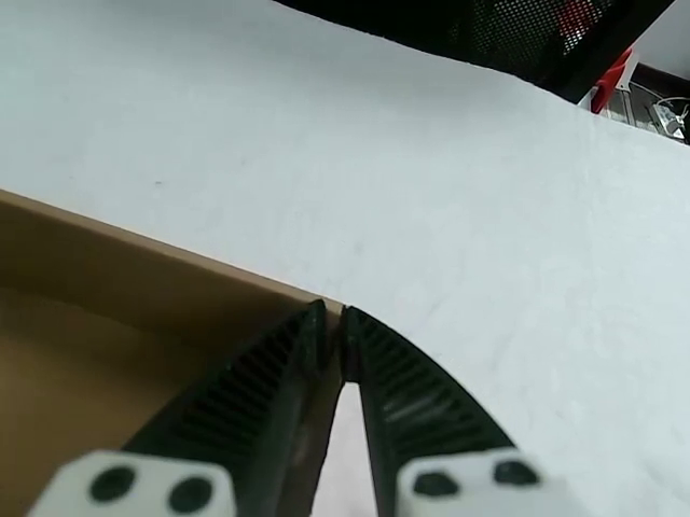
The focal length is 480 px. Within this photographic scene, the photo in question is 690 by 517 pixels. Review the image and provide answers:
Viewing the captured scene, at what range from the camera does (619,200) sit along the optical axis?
0.962 ft

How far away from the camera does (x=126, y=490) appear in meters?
0.070

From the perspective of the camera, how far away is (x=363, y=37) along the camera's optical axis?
1.082 feet

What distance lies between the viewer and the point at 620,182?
0.304 m

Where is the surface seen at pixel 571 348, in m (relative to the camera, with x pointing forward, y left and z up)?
(0.221, -0.098, -0.041)

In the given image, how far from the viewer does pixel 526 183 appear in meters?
0.281

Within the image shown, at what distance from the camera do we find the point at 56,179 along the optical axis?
20.8 cm

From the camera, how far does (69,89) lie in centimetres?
23.9

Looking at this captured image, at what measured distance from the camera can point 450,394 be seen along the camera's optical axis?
98mm

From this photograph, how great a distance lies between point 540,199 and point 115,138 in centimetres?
22.4

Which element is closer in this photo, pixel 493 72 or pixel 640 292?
pixel 640 292

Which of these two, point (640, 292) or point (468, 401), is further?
point (640, 292)

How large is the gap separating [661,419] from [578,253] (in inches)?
3.45

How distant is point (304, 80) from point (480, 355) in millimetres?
187

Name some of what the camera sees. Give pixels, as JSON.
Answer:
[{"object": "cardboard box", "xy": [152, 259]}]

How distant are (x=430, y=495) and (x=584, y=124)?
12.83 inches

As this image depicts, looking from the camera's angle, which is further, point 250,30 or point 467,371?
point 250,30

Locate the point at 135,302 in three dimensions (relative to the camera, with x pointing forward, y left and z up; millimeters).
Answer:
(162, 73, -14)
